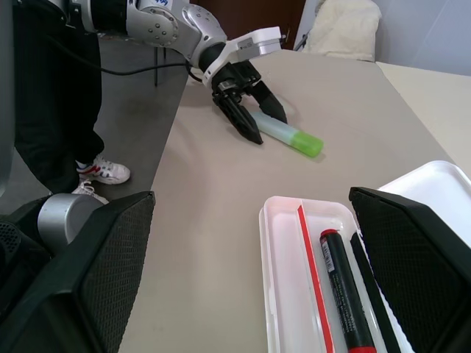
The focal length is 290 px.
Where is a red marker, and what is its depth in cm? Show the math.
Pixel: (344, 297)
Opposite edges: (334, 296), (357, 289)
Apparent span = √((357 - 334)² + (296 - 289)²) = 24 px
Real span ≈ 1.8 cm
Distance from the camera = focal length × real span / apparent span = 290 × 1.8 / 24 = 21.8 cm
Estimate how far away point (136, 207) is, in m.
0.085
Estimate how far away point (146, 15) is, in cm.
32.5
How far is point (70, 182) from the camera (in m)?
1.003
